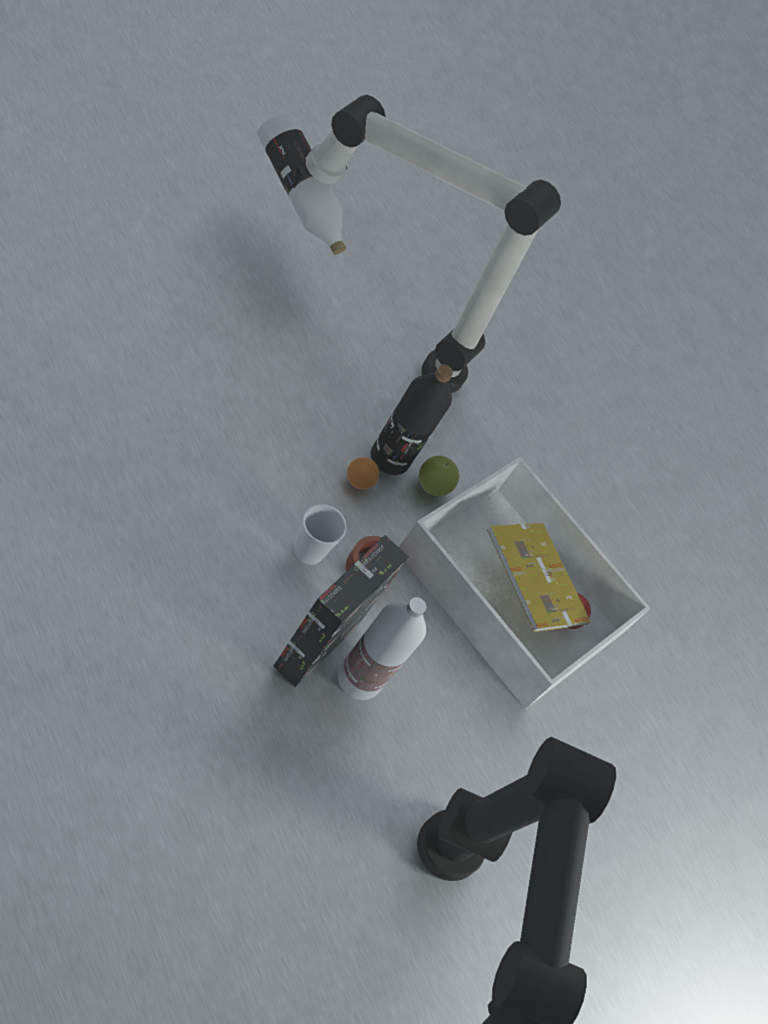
The distance between the lens and the bottle at (383, 649) is 8ft.
The real-world distance between the book at (538, 576) and pixel (455, 868) is approximately 2ft.
Comparing pixel (590, 549) and the box at (340, 610), the more distant object is pixel (590, 549).
In this image, the depth of the book at (538, 576) is roughly 9ft.
From pixel (449, 330) to the bottle at (383, 649) it is 3ft.
Pixel (476, 797) sits 8ft from the camera.
The estimated depth of pixel (684, 85) from the camera is 13ft.
